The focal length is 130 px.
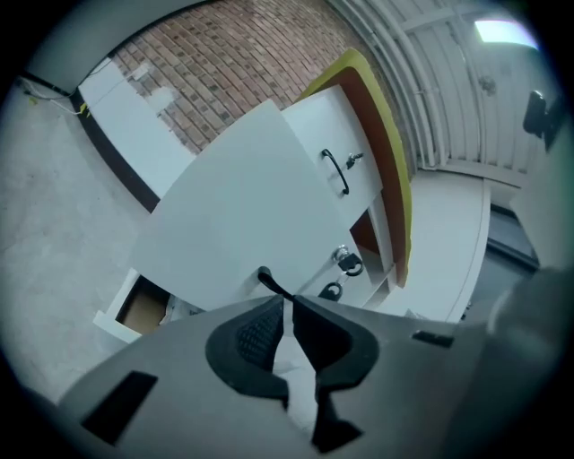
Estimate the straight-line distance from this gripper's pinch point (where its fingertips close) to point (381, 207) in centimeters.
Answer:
47.2

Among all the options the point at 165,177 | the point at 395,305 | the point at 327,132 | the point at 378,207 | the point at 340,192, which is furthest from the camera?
the point at 395,305

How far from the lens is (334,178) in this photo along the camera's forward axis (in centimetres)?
27.4

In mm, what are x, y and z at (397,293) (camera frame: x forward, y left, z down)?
(932, -985, 572)

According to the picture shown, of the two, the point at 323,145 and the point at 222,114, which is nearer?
the point at 323,145

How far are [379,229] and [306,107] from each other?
473 millimetres

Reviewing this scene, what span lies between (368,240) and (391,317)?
776 mm

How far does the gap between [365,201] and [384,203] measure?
0.15 meters

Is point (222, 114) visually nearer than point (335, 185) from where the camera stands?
No

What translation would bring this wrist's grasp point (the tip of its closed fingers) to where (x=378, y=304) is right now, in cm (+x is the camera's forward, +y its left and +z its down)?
(65.1, -62.6, 46.8)

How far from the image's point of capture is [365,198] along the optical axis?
33.5 centimetres

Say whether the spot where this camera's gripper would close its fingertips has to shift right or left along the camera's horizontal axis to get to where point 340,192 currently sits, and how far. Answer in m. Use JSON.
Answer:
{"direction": "right", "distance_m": 0.115}

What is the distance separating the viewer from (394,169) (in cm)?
29.6

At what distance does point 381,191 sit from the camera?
0.39m

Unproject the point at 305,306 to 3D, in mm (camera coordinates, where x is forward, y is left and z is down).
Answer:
(85, -13, 53)

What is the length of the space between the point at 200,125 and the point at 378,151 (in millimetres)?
788

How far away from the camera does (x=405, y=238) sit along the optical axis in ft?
1.42

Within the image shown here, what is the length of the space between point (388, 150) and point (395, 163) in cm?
4.1

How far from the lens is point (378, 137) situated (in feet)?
0.87

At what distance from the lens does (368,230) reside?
641 millimetres

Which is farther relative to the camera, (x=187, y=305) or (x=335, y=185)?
(x=335, y=185)

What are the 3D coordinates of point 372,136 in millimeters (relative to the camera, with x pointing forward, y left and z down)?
(275, -223, -238)

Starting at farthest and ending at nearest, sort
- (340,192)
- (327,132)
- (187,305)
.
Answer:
(340,192), (327,132), (187,305)

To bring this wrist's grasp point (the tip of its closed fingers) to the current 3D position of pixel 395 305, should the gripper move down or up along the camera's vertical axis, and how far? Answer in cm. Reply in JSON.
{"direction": "down", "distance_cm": 60.2}

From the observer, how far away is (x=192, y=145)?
544mm

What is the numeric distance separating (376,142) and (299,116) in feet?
0.73

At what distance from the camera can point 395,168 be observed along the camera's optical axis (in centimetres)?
29.0
